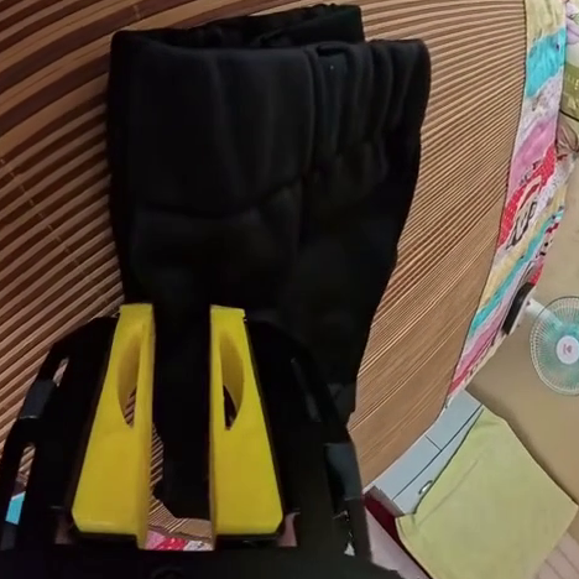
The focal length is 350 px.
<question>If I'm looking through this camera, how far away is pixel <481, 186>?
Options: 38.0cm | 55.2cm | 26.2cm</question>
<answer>55.2cm</answer>
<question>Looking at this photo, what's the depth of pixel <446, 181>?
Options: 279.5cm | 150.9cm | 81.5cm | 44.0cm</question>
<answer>44.0cm</answer>
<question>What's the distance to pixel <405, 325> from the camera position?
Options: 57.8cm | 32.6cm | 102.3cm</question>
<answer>57.8cm</answer>
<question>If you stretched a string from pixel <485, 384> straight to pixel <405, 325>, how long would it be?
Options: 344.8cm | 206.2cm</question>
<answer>206.2cm</answer>
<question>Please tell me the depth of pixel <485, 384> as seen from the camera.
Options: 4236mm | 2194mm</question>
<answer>2194mm</answer>
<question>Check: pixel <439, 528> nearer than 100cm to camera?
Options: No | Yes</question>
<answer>No</answer>
